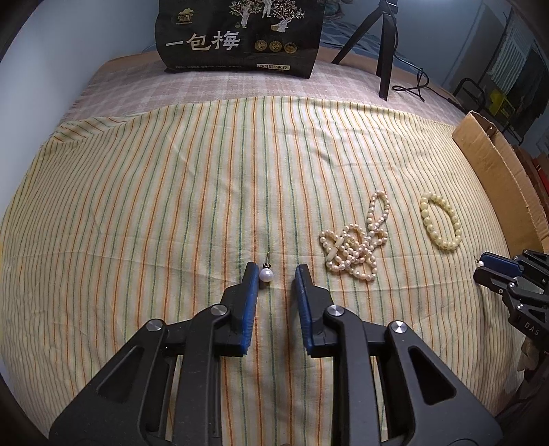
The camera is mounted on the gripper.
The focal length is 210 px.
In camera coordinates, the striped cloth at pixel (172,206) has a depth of 13.7 centimeters.
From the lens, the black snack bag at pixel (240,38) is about 20.5 centimeters away.
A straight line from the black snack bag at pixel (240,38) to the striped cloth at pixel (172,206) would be 24.2 centimeters long.
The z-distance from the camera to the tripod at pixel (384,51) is 22.4 centimeters.
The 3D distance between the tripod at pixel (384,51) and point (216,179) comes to 32.7 centimeters.
